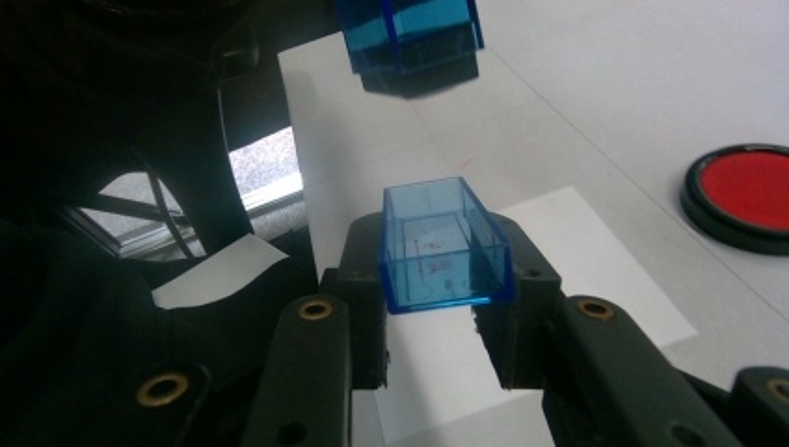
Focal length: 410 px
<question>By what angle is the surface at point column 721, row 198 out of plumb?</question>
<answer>approximately 86 degrees</answer>
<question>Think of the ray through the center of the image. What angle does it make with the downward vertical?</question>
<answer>approximately 43 degrees</answer>
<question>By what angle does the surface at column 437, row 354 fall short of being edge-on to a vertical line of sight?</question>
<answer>approximately 90 degrees</answer>
